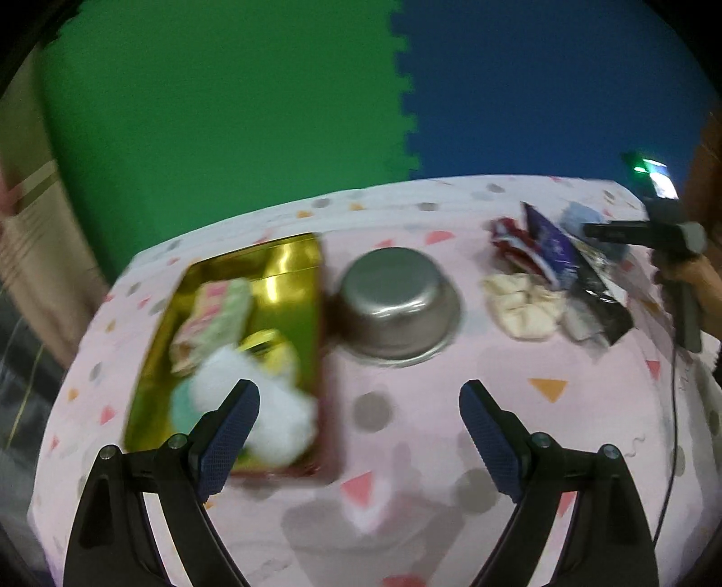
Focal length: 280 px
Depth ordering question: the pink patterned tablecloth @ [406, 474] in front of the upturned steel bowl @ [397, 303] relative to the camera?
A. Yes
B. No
A.
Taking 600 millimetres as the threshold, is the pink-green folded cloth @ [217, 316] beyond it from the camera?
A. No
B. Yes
A.
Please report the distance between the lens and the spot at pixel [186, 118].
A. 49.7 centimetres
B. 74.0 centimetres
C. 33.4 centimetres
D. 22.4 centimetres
C.
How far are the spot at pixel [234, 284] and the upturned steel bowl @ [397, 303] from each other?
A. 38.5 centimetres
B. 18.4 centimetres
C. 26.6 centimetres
B.
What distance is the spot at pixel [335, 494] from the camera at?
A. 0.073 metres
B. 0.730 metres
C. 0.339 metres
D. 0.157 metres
D.
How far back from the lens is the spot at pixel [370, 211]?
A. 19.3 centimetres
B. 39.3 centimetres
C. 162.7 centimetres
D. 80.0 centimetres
B.
